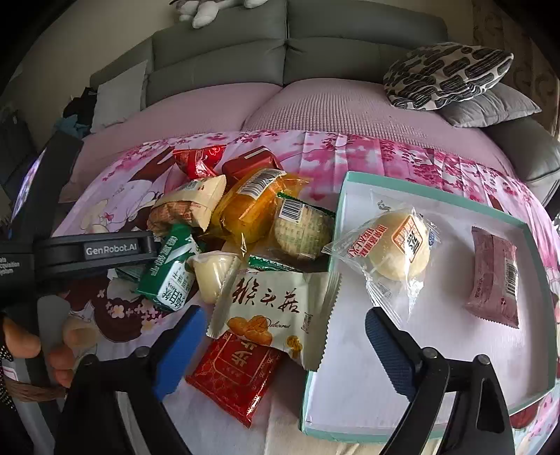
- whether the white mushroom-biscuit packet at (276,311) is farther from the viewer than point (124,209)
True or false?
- false
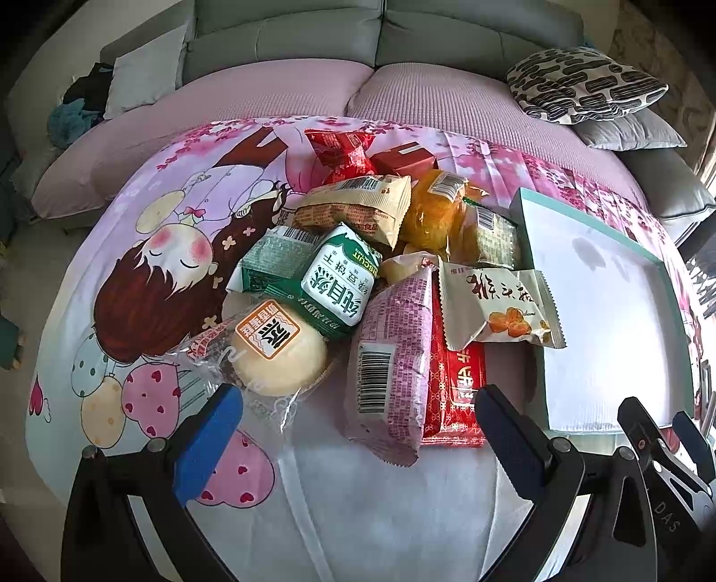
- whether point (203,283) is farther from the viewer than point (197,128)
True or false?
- false
